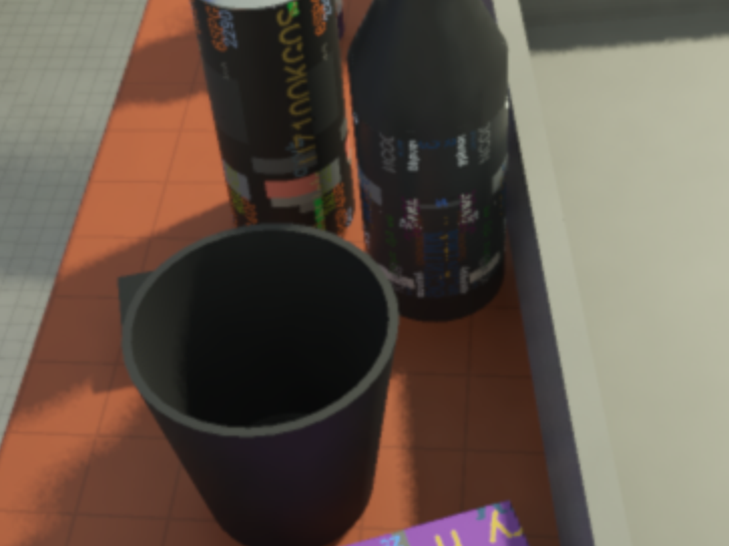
Judging from the image, how far is the can seen at 274,73 from the bottle seen at 430,121? -> 6.7 centimetres
How far does point 629,454 lie from the point of view of this shot? -> 47.6 centimetres
Tell me the distance between point 99,5 and the cup seen at 264,364. -> 134.8 centimetres
Quick sanity check: the bottle seen at 430,121 more than 20 centimetres out from the camera? -> Yes
How far apart are point 629,454 and point 464,328 in real space, point to point? -> 8.5 centimetres
How far does the camera sit from the cup seen at 264,364? -> 48.1 centimetres
How far into the scene is the can seen at 274,73, counting from the camera? -> 48.2 centimetres
